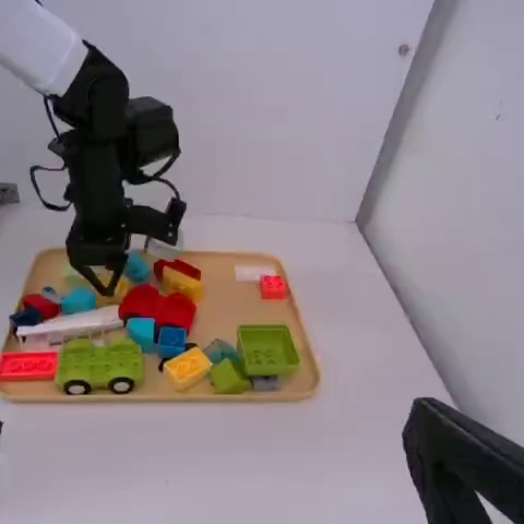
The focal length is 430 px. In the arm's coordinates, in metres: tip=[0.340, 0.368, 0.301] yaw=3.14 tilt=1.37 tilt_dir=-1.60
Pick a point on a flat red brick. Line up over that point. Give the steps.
Flat red brick: pixel (27, 366)
Going straight down, the gripper lands: below the image
Offset right in the image ≈ -0.168 m
Offset up in the image ≈ 0.266 m
Image right, in the arm's axes = (cos(yaw), sin(yaw)) = (cos(3.14), sin(3.14)) = (-1.000, 0.002)
Image up, in the arm's axes = (-sin(yaw), cos(yaw)) = (-0.002, -1.000)
Move = offset right * image right + offset up * image up = -0.168 * (-1.000, 0.002) + 0.266 * (-0.002, -1.000) = (0.167, -0.266) m
Target = tip + move = (0.340, 0.368) + (0.167, -0.266) = (0.507, 0.102) m
Length of the move = sqrt(0.167^2 + (-0.266)^2) = 0.314 m
Lined up before the move (within 0.02 m)? 0.314 >= 0.02, so no
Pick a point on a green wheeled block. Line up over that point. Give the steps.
Green wheeled block: pixel (100, 364)
Going straight down, the gripper lands: below the image
Offset right in the image ≈ -0.084 m
Offset up in the image ≈ 0.264 m
Image right, in the arm's axes = (cos(yaw), sin(yaw)) = (cos(3.14), sin(3.14)) = (-1.000, 0.002)
Image up, in the arm's axes = (-sin(yaw), cos(yaw)) = (-0.002, -1.000)
Move = offset right * image right + offset up * image up = -0.084 * (-1.000, 0.002) + 0.264 * (-0.002, -1.000) = (0.083, -0.264) m
Target = tip + move = (0.340, 0.368) + (0.083, -0.264) = (0.423, 0.104) m
Length of the move = sqrt(0.083^2 + (-0.264)^2) = 0.277 m
Lined up before the move (within 0.02 m)? 0.277 >= 0.02, so no
